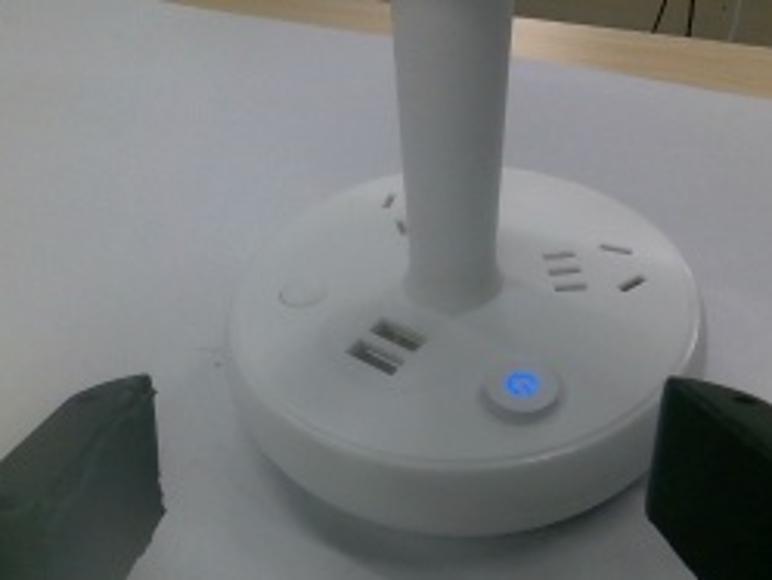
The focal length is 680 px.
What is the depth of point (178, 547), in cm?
15.8
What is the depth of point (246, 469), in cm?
17.2
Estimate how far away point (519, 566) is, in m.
0.145
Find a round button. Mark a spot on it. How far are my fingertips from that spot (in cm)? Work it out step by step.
Where the fingertips would meet: pixel (396, 410), depth: about 11.2 cm
Round button: pixel (519, 389), depth: about 13.8 cm
Ahead = object depth - fingertip depth = 13.8 - 11.2 = 2.6 cm
Right of the fingertips: about 2.7 cm
Down from the fingertips: about -0.3 cm
Distance = sqrt(ahead^2 + right^2 + down^2) = sqrt(2.6^2 + 2.7^2 + (-0.3)^2) = 3.8 cm
